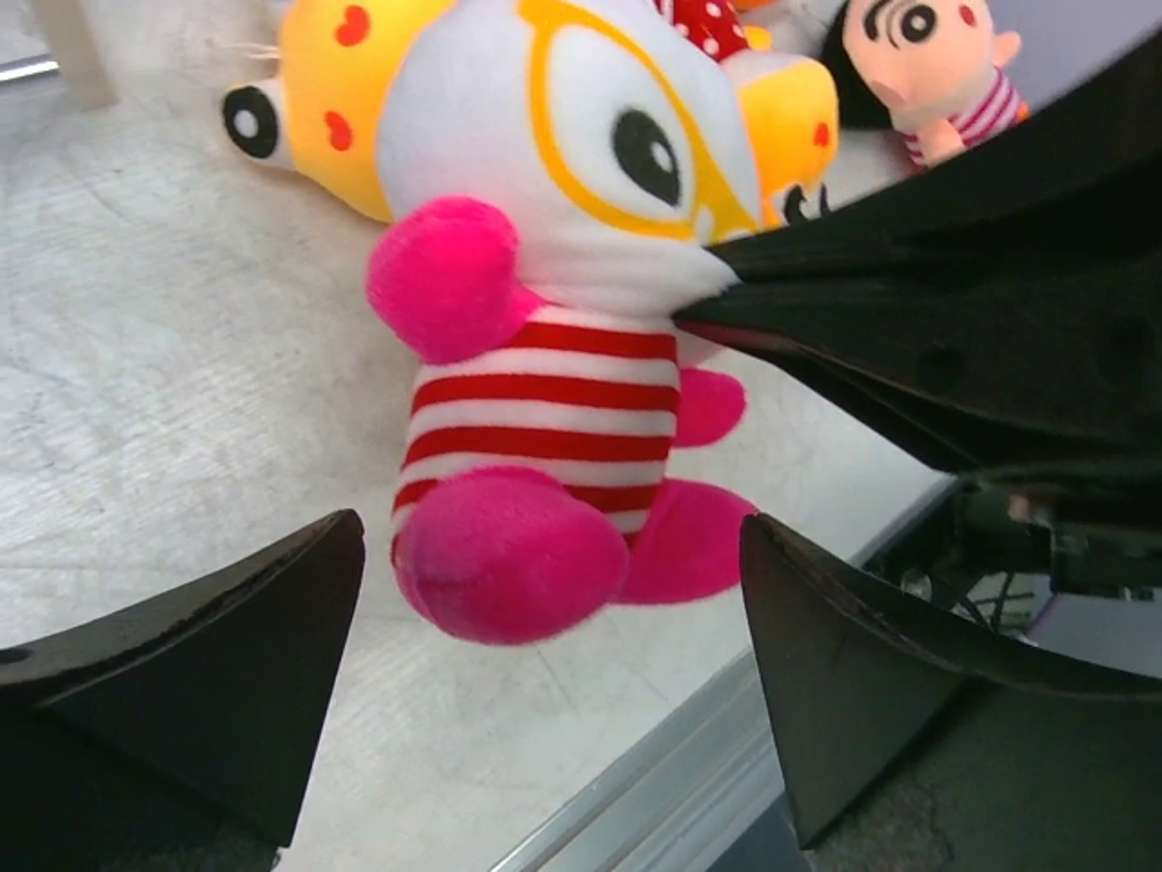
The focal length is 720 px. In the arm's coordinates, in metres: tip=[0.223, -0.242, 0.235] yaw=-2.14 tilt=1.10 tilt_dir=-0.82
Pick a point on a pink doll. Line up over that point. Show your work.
Pink doll: at (563, 168)
Spot straight below the gripper: (553, 526)
Offset right in the picture ≈ -0.005 m
Offset up in the picture ≈ 0.071 m
Picture right, in the arm's axes = (cos(yaw), sin(yaw)) = (cos(-2.14), sin(-2.14)) = (-0.539, -0.842)
Picture up, in the arm's axes = (-sin(yaw), cos(yaw)) = (0.842, -0.539)
Move = offset right · picture right + offset up · picture up = -0.005 · (-0.539, -0.842) + 0.071 · (0.842, -0.539) = (0.062, -0.034) m
New position = tip + move = (0.223, -0.242) + (0.062, -0.034) = (0.285, -0.276) m
Length of the move = √(0.062² + (-0.034)²) = 0.071 m
Lined up before moving (within 0.02 m)? 0.071 ≥ 0.02, so no
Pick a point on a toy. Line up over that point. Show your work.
Toy: at (934, 59)
Spot straight below the gripper: (553, 526)
Offset right in the picture ≈ 0.305 m
Offset up in the picture ≈ 0.297 m
Picture right, in the arm's axes = (cos(yaw), sin(yaw)) = (cos(-2.14), sin(-2.14)) = (-0.539, -0.842)
Picture up, in the arm's axes = (-sin(yaw), cos(yaw)) = (0.842, -0.539)
Move = offset right · picture right + offset up · picture up = 0.305 · (-0.539, -0.842) + 0.297 · (0.842, -0.539) = (0.086, -0.417) m
New position = tip + move = (0.223, -0.242) + (0.086, -0.417) = (0.309, -0.659) m
Length of the move = √(0.086² + (-0.417)²) = 0.426 m
Lined up before moving (within 0.02 m)? 0.426 ≥ 0.02, so no
